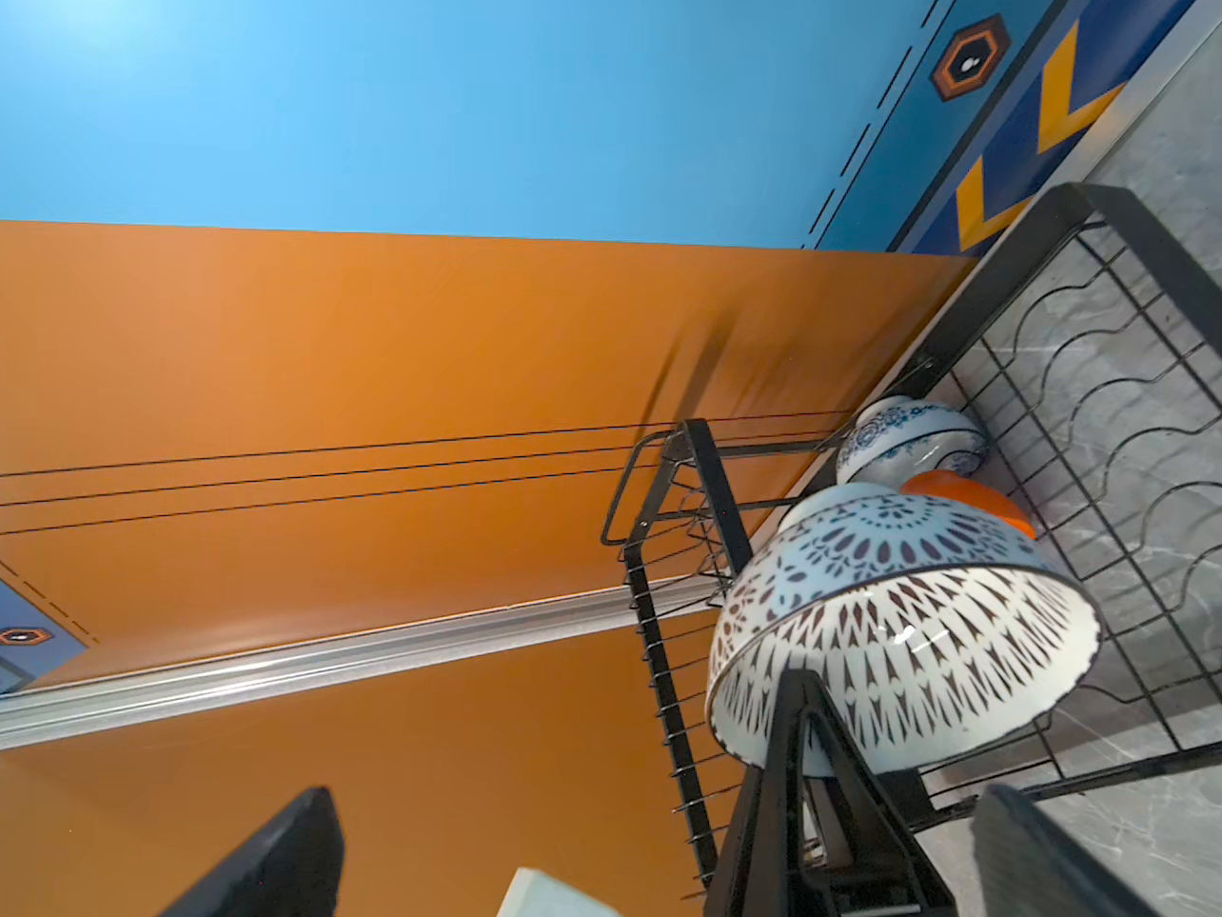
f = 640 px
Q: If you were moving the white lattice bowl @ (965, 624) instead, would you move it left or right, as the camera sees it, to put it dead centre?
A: left
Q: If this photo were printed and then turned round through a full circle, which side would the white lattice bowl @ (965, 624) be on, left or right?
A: right
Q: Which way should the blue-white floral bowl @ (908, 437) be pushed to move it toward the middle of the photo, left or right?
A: left
